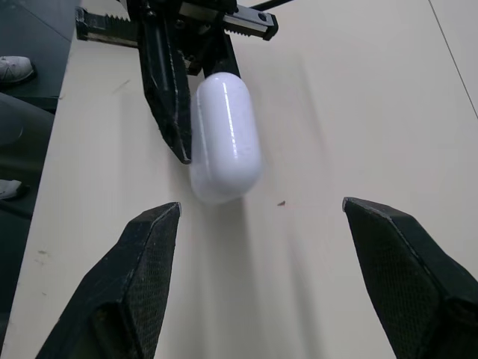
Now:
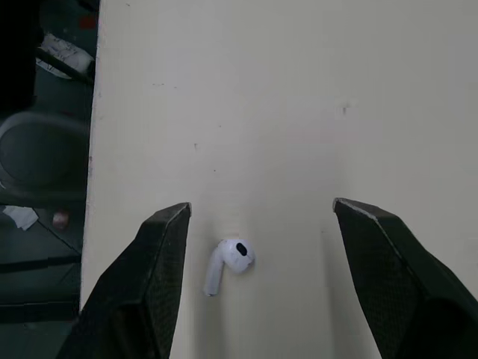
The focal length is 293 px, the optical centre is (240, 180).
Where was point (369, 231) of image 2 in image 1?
on the gripper
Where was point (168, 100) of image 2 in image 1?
out of view
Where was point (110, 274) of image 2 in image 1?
on the gripper
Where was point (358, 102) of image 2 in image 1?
out of view
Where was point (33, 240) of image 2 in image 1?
out of view
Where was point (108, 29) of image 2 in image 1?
[51, 322]
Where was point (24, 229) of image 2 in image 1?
out of view
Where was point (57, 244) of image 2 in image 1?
out of view
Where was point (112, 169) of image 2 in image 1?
out of view
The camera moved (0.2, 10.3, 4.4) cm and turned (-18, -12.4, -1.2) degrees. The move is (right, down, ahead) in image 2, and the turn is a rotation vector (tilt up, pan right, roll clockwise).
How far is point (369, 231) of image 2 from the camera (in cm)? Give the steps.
Same point in image 1: it moves with the camera, so can't triangulate
Depth ≈ 7.8 cm
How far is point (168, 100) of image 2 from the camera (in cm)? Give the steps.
Same point in image 1: out of view, so can't triangulate
Depth ≈ 15.3 cm
